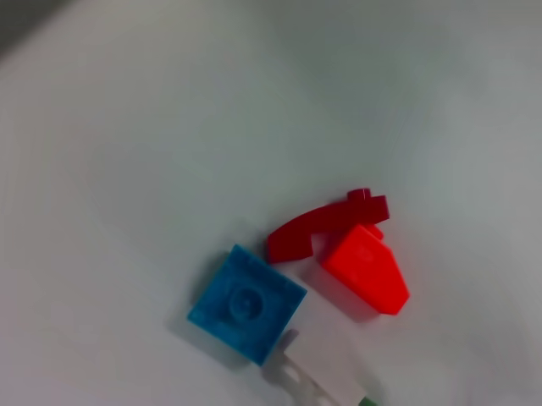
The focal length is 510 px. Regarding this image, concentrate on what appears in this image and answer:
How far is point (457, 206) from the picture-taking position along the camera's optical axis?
0.208 metres

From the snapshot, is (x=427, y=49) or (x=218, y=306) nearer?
(x=218, y=306)

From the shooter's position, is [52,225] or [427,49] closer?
[52,225]

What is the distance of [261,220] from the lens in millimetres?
198

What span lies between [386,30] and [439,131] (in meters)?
0.048

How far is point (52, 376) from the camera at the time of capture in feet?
0.596

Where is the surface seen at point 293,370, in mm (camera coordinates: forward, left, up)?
(190, -10, -60)

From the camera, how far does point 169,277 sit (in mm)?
191

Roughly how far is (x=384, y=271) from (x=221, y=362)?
0.224 feet

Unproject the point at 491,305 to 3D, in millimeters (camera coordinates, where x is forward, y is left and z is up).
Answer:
(203, -88, -39)

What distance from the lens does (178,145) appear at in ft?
0.655

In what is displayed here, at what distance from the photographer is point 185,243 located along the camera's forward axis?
194 mm

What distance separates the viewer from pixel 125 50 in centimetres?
20.4

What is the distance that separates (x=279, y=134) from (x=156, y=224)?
0.059 meters

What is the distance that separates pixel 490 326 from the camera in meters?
0.202

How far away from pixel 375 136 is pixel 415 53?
0.135ft

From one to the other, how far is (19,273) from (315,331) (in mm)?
109

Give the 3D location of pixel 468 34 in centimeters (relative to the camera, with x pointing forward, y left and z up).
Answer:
(22.2, -8.7, 7.4)

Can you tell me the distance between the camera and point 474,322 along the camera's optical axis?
0.201 m

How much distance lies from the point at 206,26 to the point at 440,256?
13.1 cm
